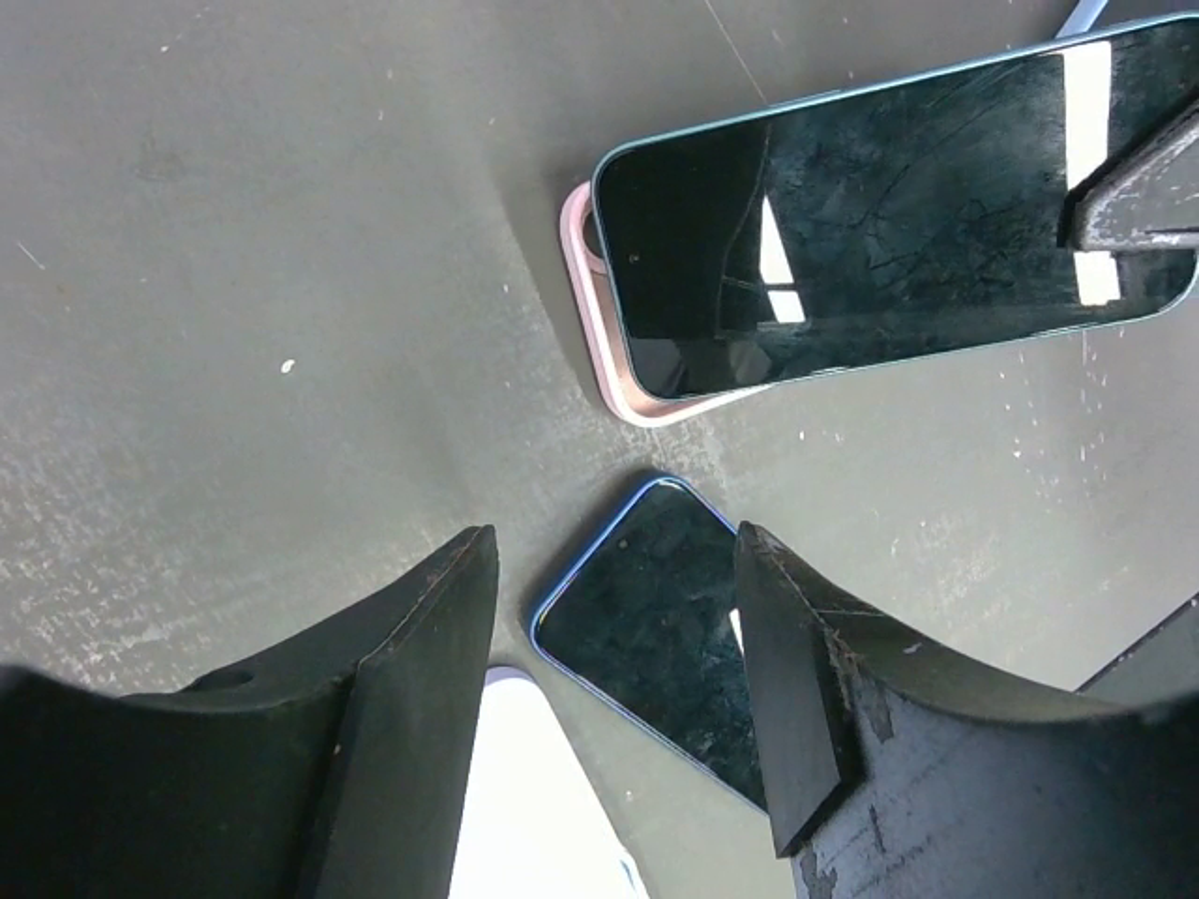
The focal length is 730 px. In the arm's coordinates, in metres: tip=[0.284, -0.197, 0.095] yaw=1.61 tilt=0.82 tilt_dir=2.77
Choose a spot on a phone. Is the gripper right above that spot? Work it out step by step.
Phone: at (872, 225)
Spot straight below the gripper: (515, 480)
Error right in the image ≈ 0.076 m
Error up in the image ≈ 0.069 m
Image right, in the arm's axes = (cos(yaw), sin(yaw)) = (cos(1.61), sin(1.61)) = (-0.039, 0.999)
Image up, in the arm's axes = (-sin(yaw), cos(yaw)) = (-0.999, -0.039)
Move = error right × image right + error up × image up = 0.076 × (-0.039, 0.999) + 0.069 × (-0.999, -0.039) = (-0.072, 0.073) m
Goal = tip + move = (0.284, -0.197) + (-0.072, 0.073) = (0.212, -0.124) m
Distance to move = √((-0.072)² + 0.073²) = 0.103 m
Lined up (within 0.02 m)? 0.103 ≥ 0.02, so no
